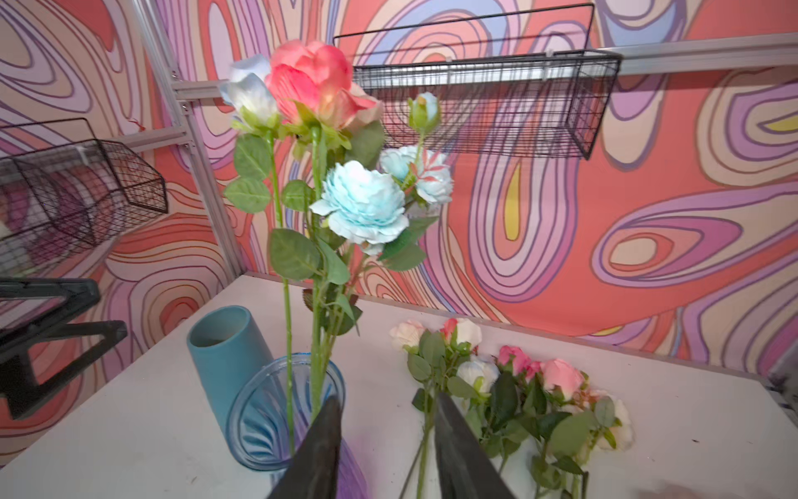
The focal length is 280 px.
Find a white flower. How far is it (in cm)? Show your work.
Location: (405, 335)
Edge pixels: (392, 338), (424, 330)
Span in the image = sqrt((424 - 392)^2 + (338 - 330)^2) = 33 px
Physical span: about 6.3 cm
Distance = focal length * physical span / span in the image = 280 * 6.3 / 33 = 53.5 cm
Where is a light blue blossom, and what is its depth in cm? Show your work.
Location: (361, 203)
Edge pixels: (325, 180), (403, 229)
Span in the image = sqrt((403 - 325)^2 + (229 - 180)^2) = 92 px
Physical span: about 6.9 cm
Distance = focal length * physical span / span in the image = 280 * 6.9 / 92 = 21.0 cm
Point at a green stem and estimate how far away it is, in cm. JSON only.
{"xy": [270, 134], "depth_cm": 27.4}
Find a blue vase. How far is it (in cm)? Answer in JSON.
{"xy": [259, 423], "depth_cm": 25.6}
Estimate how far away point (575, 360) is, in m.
0.517
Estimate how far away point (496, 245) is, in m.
0.564
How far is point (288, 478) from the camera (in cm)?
6.2
